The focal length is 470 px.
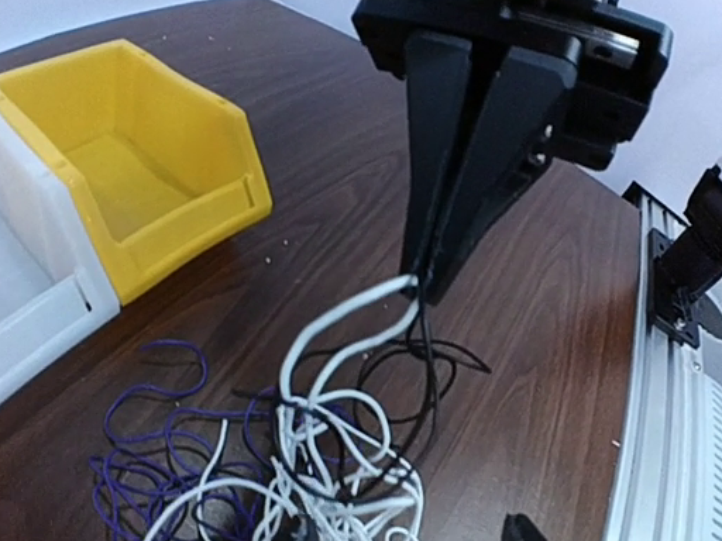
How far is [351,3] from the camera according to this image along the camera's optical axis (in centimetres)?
70.2

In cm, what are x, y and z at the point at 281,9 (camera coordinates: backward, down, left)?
(-67.4, -41.5, 13.4)

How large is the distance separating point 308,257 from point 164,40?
37.3 cm

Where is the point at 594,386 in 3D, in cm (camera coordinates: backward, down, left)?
(-31.6, 8.6, -17.3)

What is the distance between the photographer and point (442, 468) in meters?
0.240

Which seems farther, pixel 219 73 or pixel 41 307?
pixel 219 73

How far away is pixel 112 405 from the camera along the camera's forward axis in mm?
208

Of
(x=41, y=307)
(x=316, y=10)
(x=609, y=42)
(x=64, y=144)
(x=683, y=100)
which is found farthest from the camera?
(x=316, y=10)

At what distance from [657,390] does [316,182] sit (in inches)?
13.17

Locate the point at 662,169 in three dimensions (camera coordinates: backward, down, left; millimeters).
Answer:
(-588, -154, -437)

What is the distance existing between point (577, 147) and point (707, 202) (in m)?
0.344

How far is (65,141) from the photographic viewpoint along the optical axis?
0.308 metres

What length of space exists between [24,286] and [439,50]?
0.254 metres

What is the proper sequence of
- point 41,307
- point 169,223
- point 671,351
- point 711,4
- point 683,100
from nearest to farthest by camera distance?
point 41,307 → point 169,223 → point 671,351 → point 711,4 → point 683,100

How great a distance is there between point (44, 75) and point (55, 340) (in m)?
0.190

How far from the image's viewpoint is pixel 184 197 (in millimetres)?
318

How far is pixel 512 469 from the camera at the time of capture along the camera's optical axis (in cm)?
25.0

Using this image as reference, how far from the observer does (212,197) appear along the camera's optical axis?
0.267 meters

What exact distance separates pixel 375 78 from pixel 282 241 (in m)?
0.343

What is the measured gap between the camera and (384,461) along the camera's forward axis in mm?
233

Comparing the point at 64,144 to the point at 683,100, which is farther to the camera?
the point at 683,100

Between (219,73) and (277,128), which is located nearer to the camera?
(277,128)

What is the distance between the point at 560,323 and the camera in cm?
35.4
